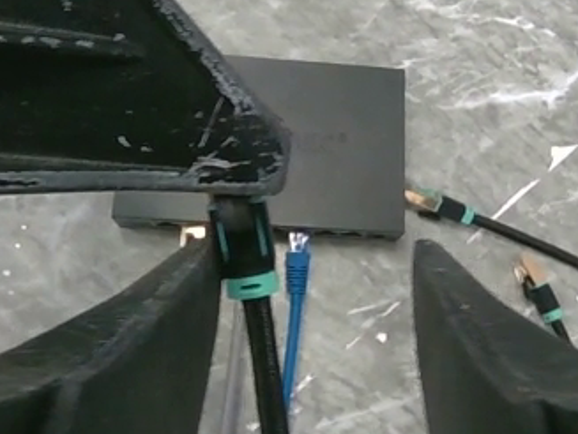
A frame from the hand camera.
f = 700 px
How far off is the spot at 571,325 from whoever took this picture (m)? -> 0.400m.
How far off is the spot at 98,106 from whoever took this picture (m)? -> 0.120m.
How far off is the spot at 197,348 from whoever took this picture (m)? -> 0.127m.
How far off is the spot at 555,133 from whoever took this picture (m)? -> 0.427m.
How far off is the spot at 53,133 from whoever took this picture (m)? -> 0.119m.
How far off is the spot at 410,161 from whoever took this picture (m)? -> 0.417m.
